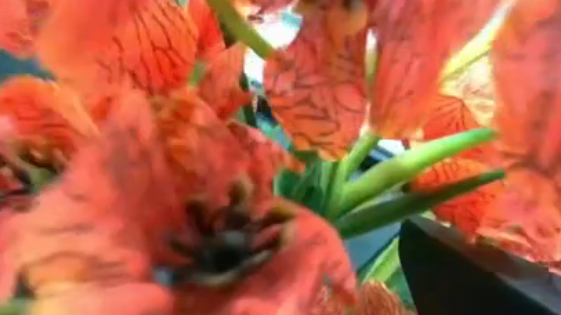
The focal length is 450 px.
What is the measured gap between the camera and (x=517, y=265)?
81mm

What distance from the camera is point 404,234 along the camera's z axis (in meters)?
0.107

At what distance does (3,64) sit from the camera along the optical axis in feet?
1.637

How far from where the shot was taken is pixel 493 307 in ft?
0.253
